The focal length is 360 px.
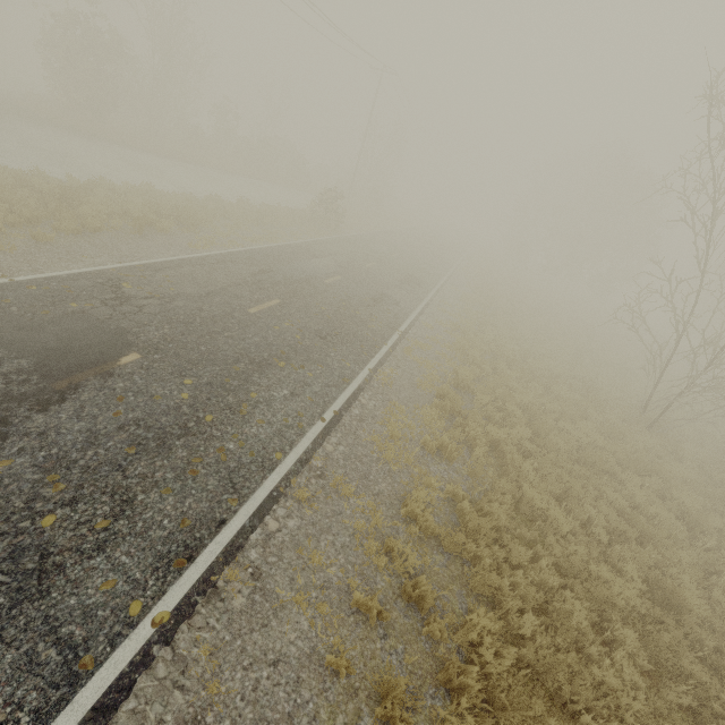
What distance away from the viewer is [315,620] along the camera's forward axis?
4.53 meters

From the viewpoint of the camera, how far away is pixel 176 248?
1272cm

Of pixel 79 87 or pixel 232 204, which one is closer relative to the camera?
pixel 232 204

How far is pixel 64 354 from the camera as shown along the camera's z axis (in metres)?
6.34

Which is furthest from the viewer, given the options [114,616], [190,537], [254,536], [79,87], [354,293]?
[79,87]

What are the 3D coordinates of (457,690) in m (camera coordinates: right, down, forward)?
(1.15, 3.98, 4.40)

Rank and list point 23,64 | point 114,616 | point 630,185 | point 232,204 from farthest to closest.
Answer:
point 23,64 > point 630,185 > point 232,204 > point 114,616

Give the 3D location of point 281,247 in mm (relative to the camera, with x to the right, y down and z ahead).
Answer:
(-3736, -5303, 16719)

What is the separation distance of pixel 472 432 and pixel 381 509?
12.3 ft

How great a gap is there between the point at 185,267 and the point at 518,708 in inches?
483

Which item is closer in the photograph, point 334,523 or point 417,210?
point 334,523

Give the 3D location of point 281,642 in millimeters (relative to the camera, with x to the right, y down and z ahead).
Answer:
(-940, 3254, 4207)

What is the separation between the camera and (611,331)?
31.0 meters

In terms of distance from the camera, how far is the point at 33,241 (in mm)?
9672

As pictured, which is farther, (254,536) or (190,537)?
(254,536)

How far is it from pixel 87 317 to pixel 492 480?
9.41 metres

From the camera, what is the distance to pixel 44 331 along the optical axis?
6652 mm

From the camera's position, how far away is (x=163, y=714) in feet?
11.1

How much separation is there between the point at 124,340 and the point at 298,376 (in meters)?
3.56

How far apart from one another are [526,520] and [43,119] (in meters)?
33.7

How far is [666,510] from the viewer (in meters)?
9.46

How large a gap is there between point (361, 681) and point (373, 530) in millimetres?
1990
